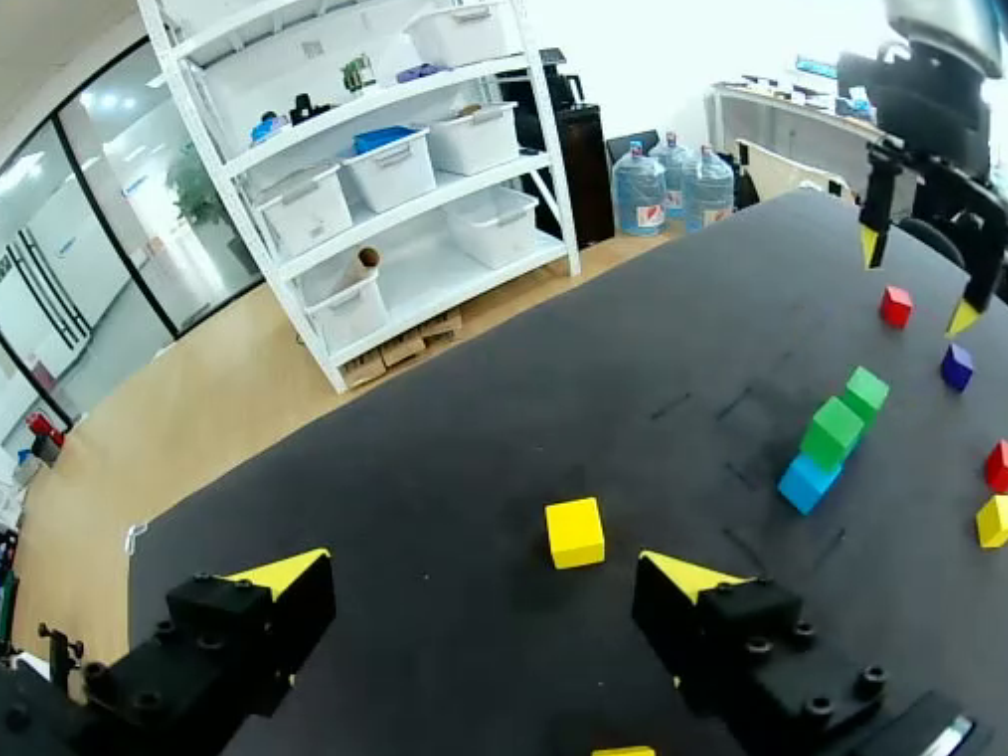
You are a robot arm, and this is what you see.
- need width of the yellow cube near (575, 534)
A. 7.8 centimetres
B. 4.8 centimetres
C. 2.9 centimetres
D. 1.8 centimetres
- C. 2.9 centimetres
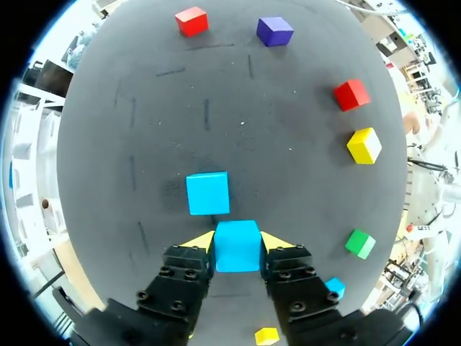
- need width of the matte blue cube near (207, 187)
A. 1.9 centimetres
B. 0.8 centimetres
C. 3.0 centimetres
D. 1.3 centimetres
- C. 3.0 centimetres
